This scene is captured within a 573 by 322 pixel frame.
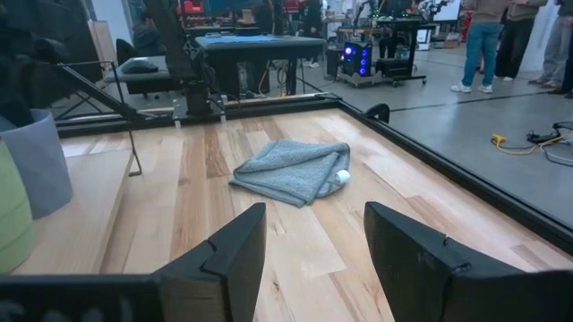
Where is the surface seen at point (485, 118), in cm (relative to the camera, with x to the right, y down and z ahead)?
(219.1, -48.4, 317.7)

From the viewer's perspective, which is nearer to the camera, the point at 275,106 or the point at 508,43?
the point at 275,106

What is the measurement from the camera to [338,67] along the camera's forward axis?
498.3 centimetres

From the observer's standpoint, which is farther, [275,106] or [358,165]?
[275,106]

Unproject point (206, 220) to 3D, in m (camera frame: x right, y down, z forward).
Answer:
(-0.103, 0.074, 0.370)

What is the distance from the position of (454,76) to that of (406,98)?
60.53 inches

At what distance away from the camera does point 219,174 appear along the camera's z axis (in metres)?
0.476

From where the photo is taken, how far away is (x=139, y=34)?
311.7 cm

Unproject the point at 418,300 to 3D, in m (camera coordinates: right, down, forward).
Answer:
(0.032, 0.033, 0.070)

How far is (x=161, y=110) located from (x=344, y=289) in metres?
0.702

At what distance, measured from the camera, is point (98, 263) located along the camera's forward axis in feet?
0.836

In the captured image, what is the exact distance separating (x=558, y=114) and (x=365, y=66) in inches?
94.87

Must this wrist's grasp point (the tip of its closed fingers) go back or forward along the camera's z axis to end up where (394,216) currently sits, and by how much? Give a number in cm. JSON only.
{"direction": "back", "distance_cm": 2.0}

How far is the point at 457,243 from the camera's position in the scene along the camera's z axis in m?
0.070

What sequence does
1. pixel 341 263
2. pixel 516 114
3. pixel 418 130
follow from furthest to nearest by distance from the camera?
1. pixel 516 114
2. pixel 418 130
3. pixel 341 263

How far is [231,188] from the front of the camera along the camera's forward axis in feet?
1.435

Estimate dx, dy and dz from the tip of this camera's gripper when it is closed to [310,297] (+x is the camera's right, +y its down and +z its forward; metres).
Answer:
(0.011, 0.105, 0.156)

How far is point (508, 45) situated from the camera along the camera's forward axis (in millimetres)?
4006

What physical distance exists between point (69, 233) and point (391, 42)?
504.6 cm

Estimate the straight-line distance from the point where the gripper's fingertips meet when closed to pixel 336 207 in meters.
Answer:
0.287

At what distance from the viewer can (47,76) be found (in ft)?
1.180

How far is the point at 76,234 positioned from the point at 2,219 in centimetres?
6.8

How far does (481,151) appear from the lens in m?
2.492

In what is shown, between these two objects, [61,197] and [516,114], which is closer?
[61,197]

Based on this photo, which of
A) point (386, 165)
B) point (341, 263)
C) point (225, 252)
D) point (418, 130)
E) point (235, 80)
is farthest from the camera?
point (418, 130)

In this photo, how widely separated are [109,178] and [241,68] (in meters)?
0.836

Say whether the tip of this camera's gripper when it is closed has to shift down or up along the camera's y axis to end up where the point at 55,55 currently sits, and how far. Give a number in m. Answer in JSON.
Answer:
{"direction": "up", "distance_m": 0.151}
